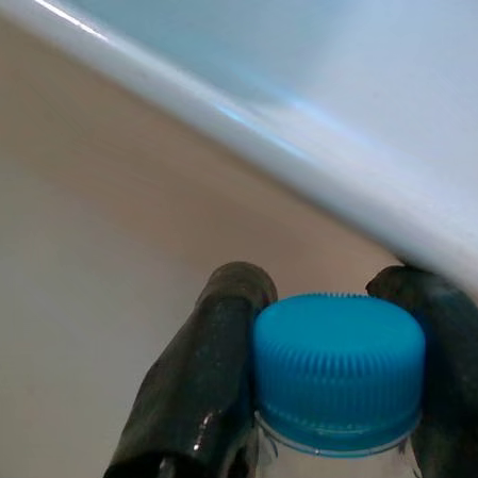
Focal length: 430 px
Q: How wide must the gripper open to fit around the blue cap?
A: 2.6 centimeters
